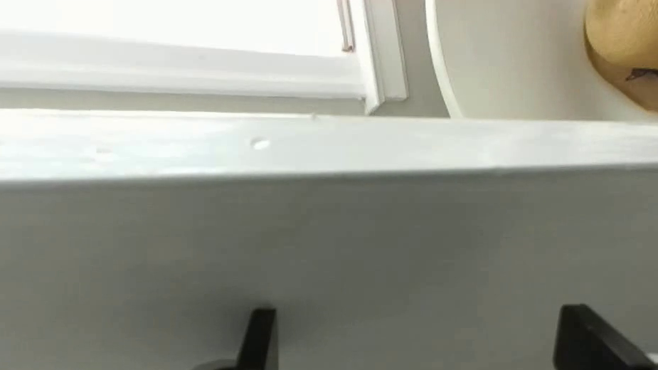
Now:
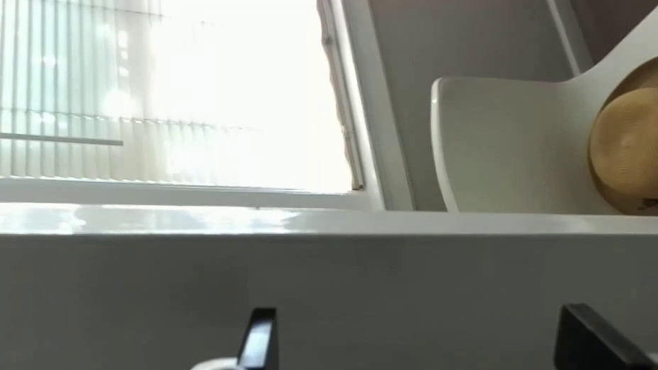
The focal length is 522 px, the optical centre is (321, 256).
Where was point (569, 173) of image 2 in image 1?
[563, 39]
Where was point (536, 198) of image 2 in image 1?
[526, 65]
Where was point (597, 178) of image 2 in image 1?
[589, 45]
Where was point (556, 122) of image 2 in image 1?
out of view
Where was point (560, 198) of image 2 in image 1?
[550, 65]
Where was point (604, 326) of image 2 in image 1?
on the gripper
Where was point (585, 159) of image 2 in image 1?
[582, 24]
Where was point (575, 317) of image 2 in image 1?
on the gripper
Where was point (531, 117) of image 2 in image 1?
out of view
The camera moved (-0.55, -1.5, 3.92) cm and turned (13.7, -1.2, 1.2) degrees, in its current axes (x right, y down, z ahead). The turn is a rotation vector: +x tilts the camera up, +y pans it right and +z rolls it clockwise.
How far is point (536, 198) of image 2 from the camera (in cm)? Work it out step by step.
Match in image 1: (526, 65)
Lens distortion: small
Without the rotation = (526, 65) rotated by (-13.7, 1.2, -1.2) degrees = (524, 192)
Disparity in x = 524 - 536 = -12 px
Pixels from centre = 524 - 321 = 203 px
Depth = (focal length × move right - pixels from centre × move ahead) / disparity = (522 × (-0.55) - 203 × 3.92) / (-12) = (-287.1 - 795.76) / (-12) = -1082.86 / (-12) = 90.2 cm
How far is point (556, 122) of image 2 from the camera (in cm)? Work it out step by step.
Match in image 1: out of view, so can't triangulate
Estimated depth ≈ 95.8 cm
